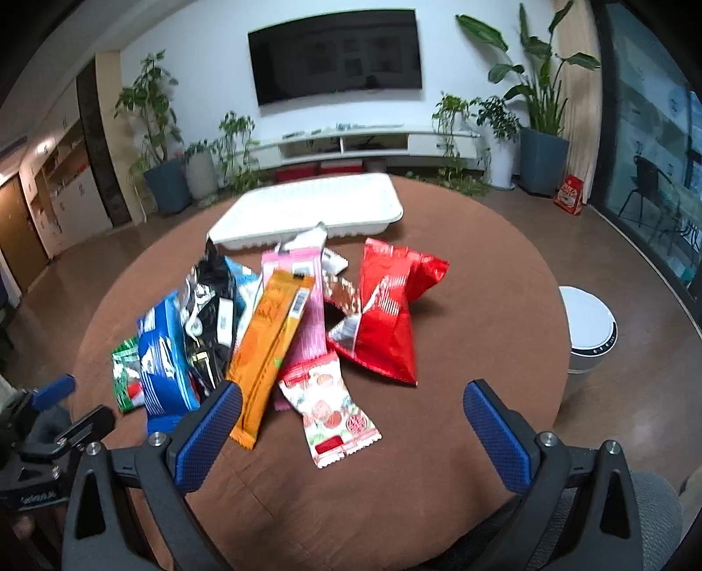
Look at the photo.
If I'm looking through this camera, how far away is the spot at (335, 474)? 14.7 cm
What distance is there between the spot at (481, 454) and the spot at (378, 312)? 12.4 cm
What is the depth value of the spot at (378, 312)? 19.1 cm
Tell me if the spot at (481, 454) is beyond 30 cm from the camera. no
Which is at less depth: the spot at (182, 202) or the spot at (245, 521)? the spot at (245, 521)
